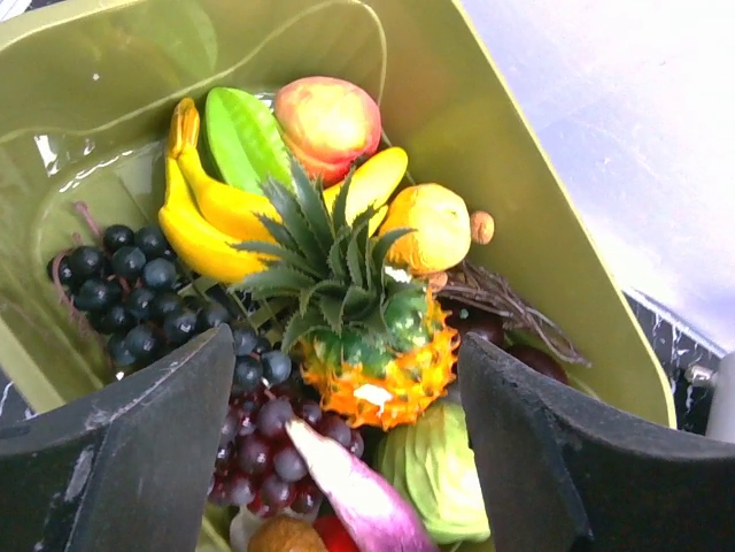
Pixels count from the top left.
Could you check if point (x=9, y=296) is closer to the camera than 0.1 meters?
No
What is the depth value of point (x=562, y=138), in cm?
Somewhere near 42.9 centimeters.
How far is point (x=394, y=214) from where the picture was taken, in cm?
31.7 centimeters or so.
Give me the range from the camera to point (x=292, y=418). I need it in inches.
The camera is 10.3 inches from point (x=292, y=418).
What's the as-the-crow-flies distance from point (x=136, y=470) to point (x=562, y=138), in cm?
Estimated: 43.0 centimeters.
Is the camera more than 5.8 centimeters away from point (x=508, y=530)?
Yes
